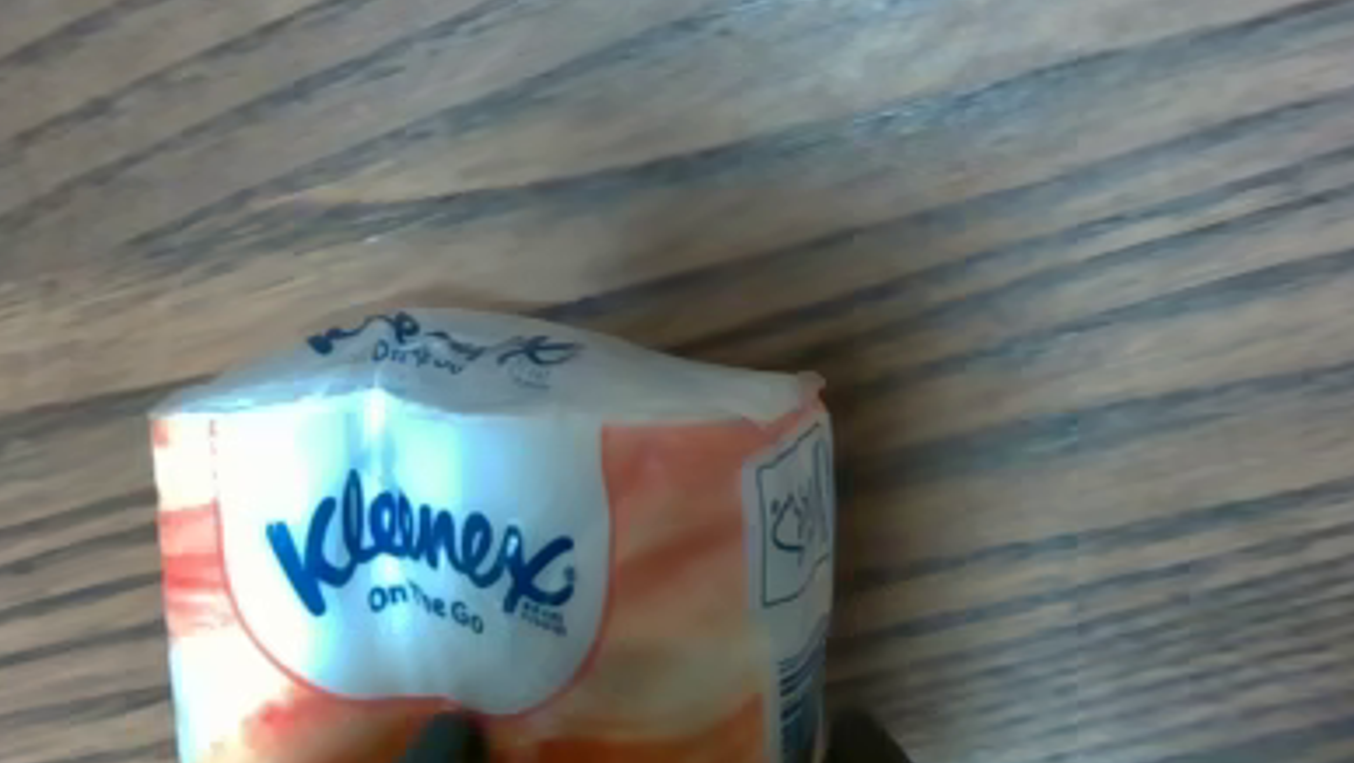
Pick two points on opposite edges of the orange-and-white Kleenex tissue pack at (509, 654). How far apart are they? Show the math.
Actual size ≈ 5.2 cm
Opposite edges: (173, 654), (820, 654)
Size in pixels = 820 - 173 = 647 px
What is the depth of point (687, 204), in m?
0.104
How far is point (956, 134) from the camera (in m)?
0.101
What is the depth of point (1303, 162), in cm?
9.8
